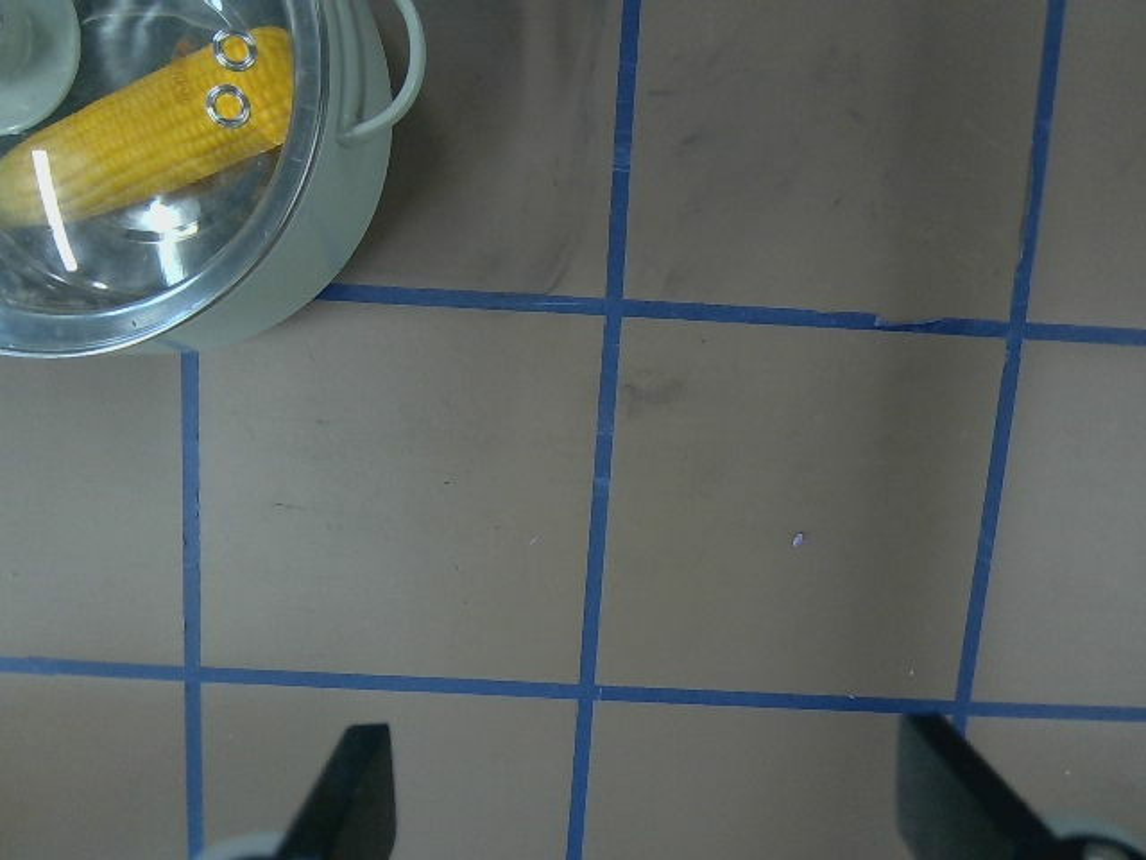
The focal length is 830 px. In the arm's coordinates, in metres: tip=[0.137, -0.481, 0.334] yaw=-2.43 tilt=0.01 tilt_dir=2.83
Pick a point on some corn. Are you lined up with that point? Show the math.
Corn: pixel (153, 128)
Going straight down, the gripper lands at: (595, 469)
Gap right in the picture ≈ -0.197 m
Gap up in the picture ≈ 0.174 m
Picture right, in the arm's axes = (cos(yaw), sin(yaw)) = (cos(-2.43), sin(-2.43)) = (-0.757, -0.653)
Picture up, in the arm's axes = (-sin(yaw), cos(yaw)) = (0.653, -0.757)
Move = gap right * picture right + gap up * picture up = -0.197 * (-0.757, -0.653) + 0.174 * (0.653, -0.757) = (0.263, -0.003) m
Target = tip + move = (0.137, -0.481) + (0.263, -0.003) = (0.400, -0.484) m
Length of the move = sqrt(0.263^2 + (-0.003)^2) = 0.263 m
Lined up (within 0.02 m)? 0.263 >= 0.02, so no
